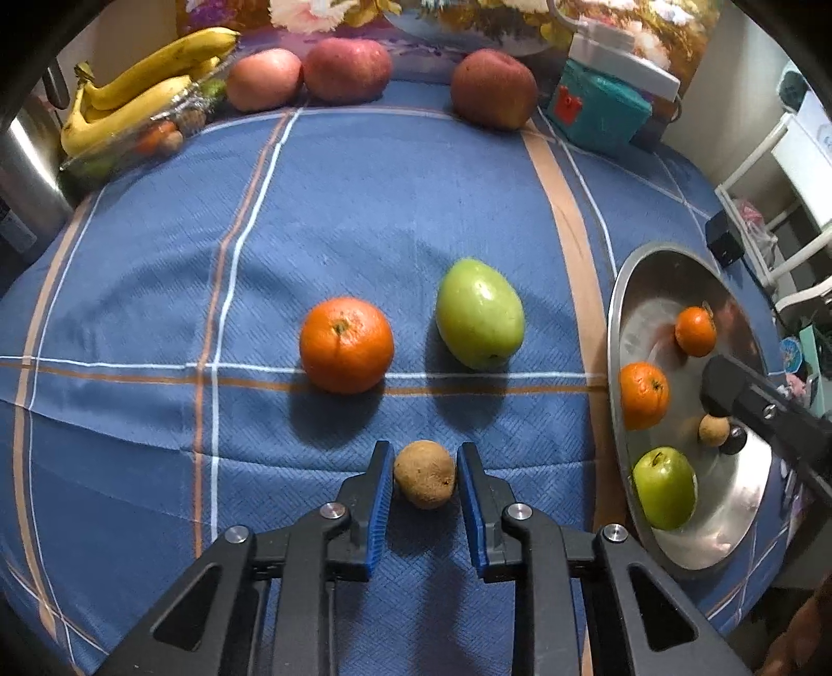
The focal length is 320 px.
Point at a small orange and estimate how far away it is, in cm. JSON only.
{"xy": [345, 334], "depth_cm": 11.5}
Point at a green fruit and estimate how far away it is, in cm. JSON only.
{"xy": [481, 322], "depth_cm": 12.3}
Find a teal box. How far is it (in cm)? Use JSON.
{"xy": [605, 128], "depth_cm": 20.2}
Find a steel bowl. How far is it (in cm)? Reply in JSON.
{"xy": [660, 280], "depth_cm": 17.8}
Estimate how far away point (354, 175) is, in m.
0.174
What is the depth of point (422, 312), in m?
0.155
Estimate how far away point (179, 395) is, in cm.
12.5
